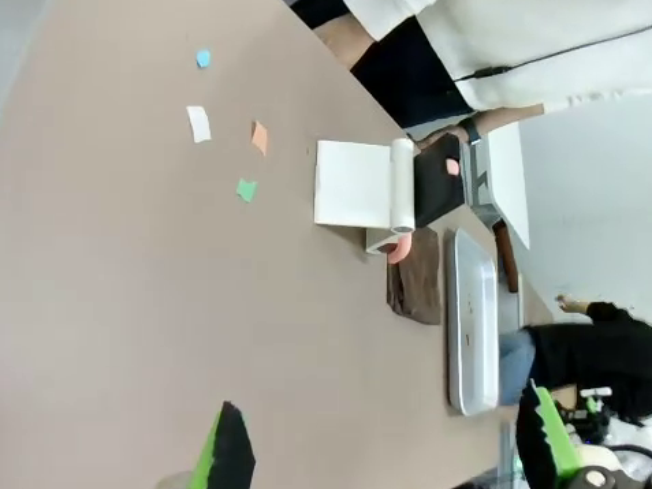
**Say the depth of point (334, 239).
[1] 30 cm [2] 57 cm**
[2]

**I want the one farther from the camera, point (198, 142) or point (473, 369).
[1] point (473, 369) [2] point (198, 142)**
[1]

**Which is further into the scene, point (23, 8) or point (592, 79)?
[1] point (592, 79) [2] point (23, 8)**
[2]

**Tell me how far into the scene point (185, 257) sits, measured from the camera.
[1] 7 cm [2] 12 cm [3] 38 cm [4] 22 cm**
[3]

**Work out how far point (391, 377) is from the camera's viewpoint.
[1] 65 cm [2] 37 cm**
[1]

